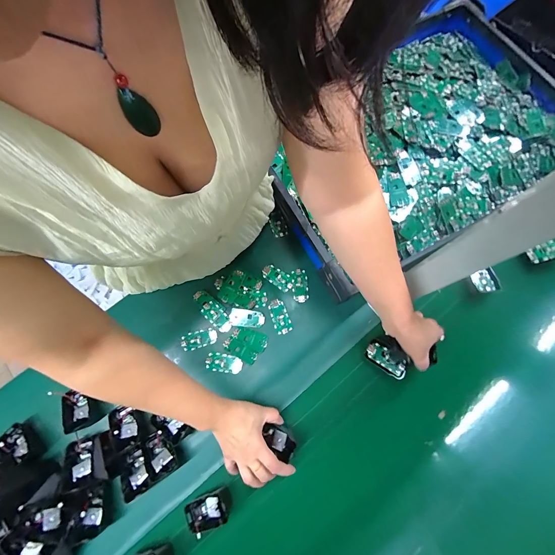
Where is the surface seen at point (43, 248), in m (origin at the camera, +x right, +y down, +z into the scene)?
(-0.164, -0.020, 0.198)

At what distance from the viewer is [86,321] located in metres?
0.286

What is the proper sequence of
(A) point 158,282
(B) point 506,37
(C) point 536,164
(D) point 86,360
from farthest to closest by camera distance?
(B) point 506,37
(C) point 536,164
(A) point 158,282
(D) point 86,360

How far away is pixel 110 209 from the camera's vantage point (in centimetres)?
18.7

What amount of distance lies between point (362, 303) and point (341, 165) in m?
0.300

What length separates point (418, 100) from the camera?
584 millimetres

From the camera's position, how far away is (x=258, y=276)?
21.51 inches

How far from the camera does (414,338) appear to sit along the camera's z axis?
38.5 cm

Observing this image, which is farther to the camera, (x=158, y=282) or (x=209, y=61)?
(x=158, y=282)

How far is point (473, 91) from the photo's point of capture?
588mm

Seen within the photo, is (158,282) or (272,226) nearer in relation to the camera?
(158,282)

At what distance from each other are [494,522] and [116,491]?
897 millimetres

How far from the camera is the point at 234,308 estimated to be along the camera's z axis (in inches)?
20.75

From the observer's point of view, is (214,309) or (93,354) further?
(214,309)

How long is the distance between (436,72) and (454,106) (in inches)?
3.98

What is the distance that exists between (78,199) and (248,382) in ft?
1.316

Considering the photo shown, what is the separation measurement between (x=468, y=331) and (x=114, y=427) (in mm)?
1147

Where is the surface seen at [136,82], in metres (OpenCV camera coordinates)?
(-0.074, -0.103, 0.149)

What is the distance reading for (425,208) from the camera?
0.529 metres

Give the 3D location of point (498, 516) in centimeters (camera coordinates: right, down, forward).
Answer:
(57.7, 62.3, 73.4)

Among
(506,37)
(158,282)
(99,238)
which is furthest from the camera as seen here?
(506,37)

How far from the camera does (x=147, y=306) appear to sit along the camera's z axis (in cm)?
52.5

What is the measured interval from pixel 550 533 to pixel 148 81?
108.1 cm
